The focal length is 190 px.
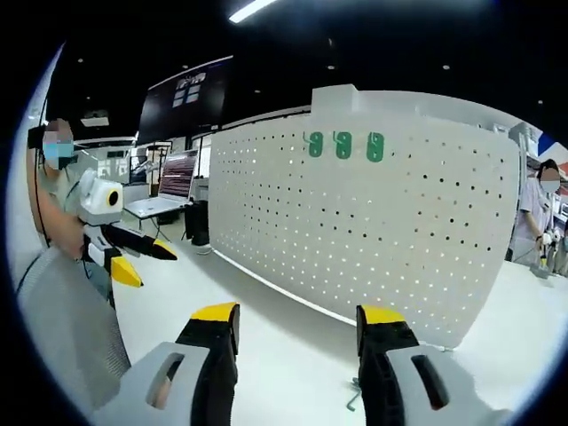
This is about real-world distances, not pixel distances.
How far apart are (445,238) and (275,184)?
1.038ft

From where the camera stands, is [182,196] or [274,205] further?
[182,196]

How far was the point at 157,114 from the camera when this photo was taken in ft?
2.09

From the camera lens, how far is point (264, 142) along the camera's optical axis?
372 millimetres

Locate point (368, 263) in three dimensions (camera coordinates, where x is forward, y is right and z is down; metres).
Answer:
(0.279, 0.118, 0.072)

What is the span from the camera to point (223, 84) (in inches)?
22.11

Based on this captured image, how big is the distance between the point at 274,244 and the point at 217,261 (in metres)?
0.23

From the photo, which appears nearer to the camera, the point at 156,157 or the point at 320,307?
the point at 320,307

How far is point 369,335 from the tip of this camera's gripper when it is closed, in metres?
0.06

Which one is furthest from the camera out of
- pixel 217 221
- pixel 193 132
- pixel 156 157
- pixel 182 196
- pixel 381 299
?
pixel 156 157

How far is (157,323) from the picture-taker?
0.23m

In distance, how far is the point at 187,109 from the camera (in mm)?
606

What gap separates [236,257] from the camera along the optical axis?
1.612ft

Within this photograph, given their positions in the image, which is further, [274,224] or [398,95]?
[398,95]

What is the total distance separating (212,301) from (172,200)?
2.127ft

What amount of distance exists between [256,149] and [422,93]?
9.622ft

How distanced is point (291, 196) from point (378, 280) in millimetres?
215

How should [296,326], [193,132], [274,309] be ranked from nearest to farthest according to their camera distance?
[296,326] < [274,309] < [193,132]

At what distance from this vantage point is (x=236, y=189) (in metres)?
0.45

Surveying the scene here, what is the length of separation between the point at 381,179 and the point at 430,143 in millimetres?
96

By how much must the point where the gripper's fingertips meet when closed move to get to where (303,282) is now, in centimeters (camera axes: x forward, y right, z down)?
(23.9, 0.6, 7.6)

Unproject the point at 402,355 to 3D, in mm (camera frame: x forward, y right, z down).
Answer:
(47, 40, 50)

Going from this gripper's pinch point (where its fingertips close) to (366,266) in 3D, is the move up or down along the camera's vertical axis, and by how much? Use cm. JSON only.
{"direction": "down", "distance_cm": 2.3}

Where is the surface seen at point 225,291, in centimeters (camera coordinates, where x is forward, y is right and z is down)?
(38.0, -15.5, 16.5)

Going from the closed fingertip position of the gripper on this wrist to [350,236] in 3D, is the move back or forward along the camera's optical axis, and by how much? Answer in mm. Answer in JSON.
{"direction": "forward", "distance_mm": 165}

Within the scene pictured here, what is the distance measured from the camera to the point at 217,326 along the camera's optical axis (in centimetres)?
7.3

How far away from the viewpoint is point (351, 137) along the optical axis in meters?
0.27
